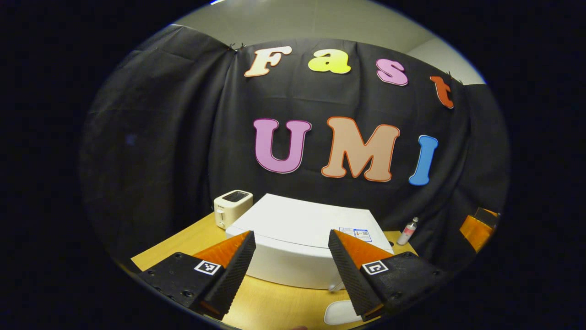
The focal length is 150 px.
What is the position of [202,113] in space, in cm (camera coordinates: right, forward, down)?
(-52.5, 67.7, -35.6)

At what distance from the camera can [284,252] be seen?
232 millimetres

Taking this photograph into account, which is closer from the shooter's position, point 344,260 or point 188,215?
point 344,260

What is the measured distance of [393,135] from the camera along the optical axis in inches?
20.82

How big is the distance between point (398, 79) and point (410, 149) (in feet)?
1.515

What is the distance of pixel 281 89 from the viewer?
2.164 feet

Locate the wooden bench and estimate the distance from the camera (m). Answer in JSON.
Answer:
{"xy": [192, 238], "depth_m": 0.416}

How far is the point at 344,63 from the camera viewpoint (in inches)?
22.01

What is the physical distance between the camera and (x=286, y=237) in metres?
0.271

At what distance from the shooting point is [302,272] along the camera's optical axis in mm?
235

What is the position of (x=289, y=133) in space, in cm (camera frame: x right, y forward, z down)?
(-1.6, 66.1, -18.1)

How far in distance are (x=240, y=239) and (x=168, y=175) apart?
664 millimetres

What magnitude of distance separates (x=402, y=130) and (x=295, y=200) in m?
0.592

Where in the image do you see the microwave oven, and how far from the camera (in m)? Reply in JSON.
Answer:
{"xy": [297, 238], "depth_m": 0.270}

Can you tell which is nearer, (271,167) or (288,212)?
(288,212)

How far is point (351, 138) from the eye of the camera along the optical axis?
0.569 metres

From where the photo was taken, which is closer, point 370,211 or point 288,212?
point 288,212

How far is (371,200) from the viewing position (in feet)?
1.871

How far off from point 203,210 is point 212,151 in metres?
0.446
